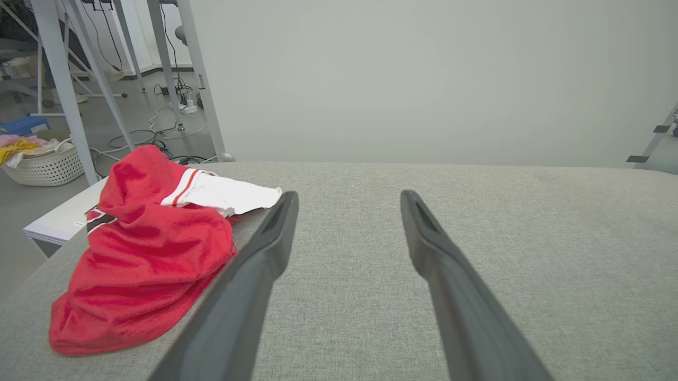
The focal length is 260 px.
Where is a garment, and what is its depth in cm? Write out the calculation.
Position in the image: (146, 248)
Edges: (95, 353), (196, 170)
Size in the image = √((196 − 95)² + (353 − 170)²) = 209 px
True size ≈ 19.3 cm
Depth = focal length × true size / size in the image = 260 × 19.3 / 209 = 24.0 cm
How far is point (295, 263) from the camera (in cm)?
26.9
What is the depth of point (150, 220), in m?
0.216
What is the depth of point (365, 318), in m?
0.223
